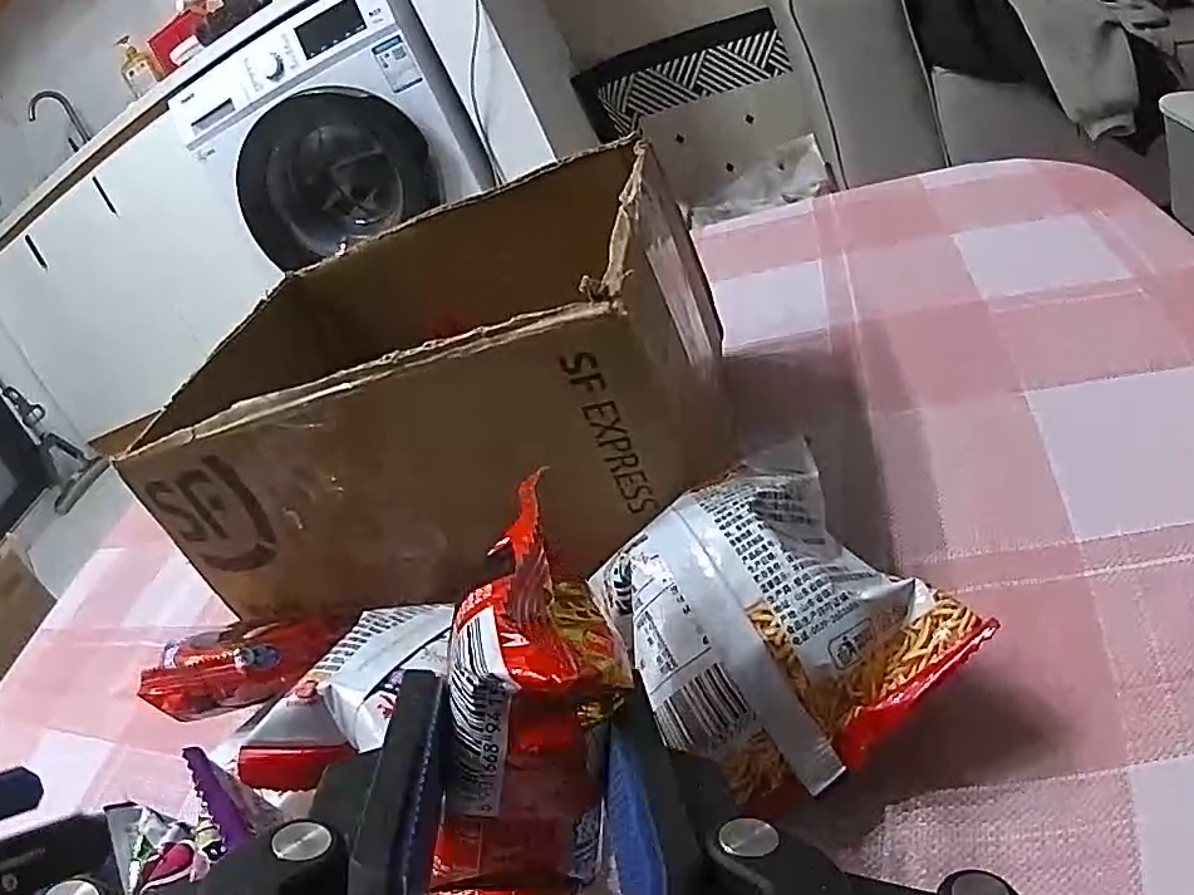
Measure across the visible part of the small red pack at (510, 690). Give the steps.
Actual size ~ 2.3 cm
Endpoints: (449, 681), (615, 706)
Apparent size = sqrt((615 - 449)**2 + (706 - 681)**2) = 168 px
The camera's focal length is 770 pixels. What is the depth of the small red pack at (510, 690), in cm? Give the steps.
Distance = focal length * actual size / apparent size = 770 * 2.3 / 168 = 10.5 cm
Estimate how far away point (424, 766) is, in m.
0.094
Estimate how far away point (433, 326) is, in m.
0.420
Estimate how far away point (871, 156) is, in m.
1.201
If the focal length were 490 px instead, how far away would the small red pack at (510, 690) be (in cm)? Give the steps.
Distance = focal length * actual size / apparent size = 490 * 2.3 / 168 = 6.7 cm
